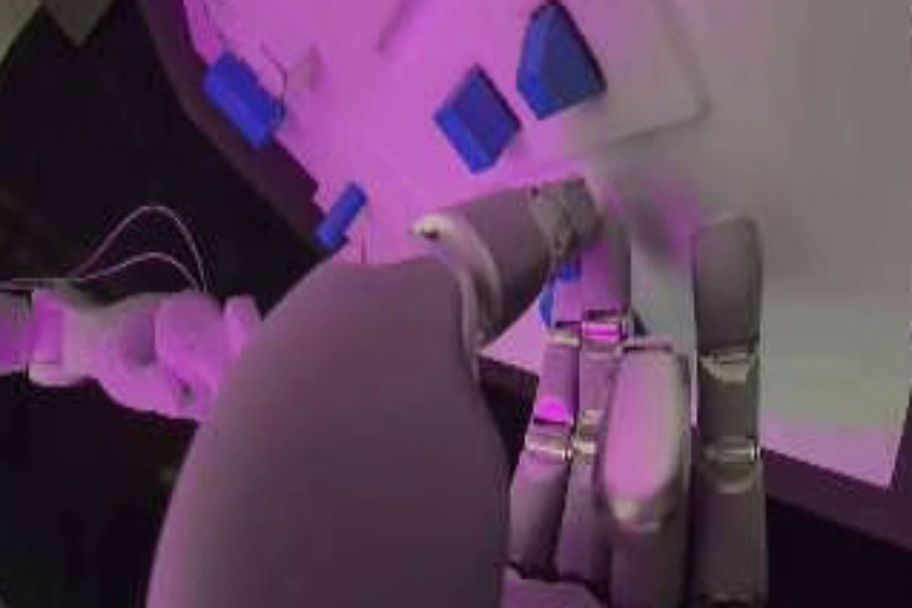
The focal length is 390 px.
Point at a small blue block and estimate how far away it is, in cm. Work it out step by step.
Pixel: (557, 70)
Endpoints: (531, 23), (572, 105)
Apparent size = √((572 - 531)² + (105 - 23)²) = 92 px
Actual size ≈ 2.0 cm
Depth = focal length × actual size / apparent size = 390 × 2.0 / 92 = 8.5 cm
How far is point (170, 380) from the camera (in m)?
0.331
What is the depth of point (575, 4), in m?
0.078
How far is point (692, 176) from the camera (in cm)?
9.9
